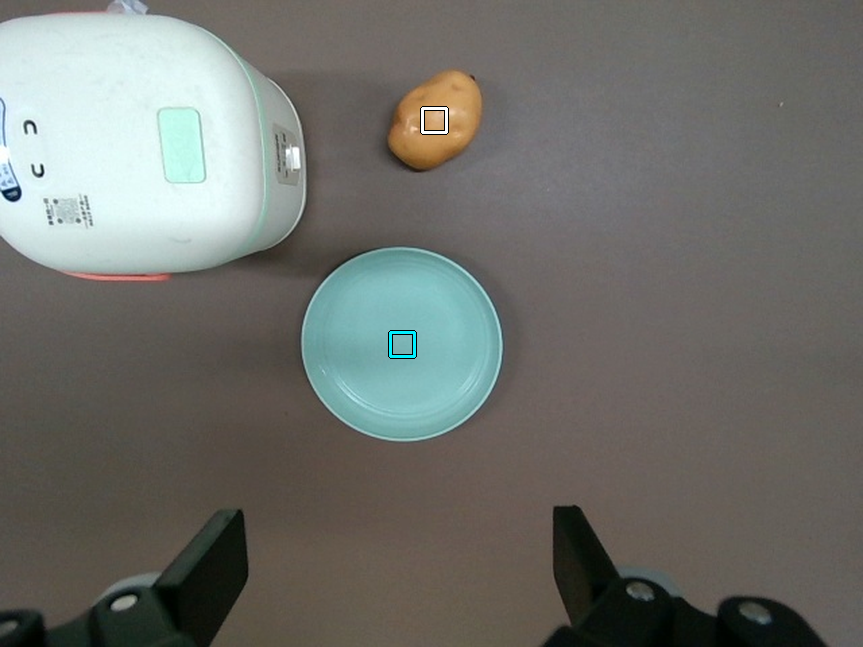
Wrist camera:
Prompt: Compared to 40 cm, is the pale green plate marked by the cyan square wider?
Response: no

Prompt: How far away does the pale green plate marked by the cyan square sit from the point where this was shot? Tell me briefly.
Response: Roughly 52.5 cm from the viewpoint.

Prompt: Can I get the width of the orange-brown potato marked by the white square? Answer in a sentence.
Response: I'd put it at 9.0 cm.

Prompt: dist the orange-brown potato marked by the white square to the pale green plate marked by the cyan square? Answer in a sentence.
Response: My estimate is 21.4 cm.

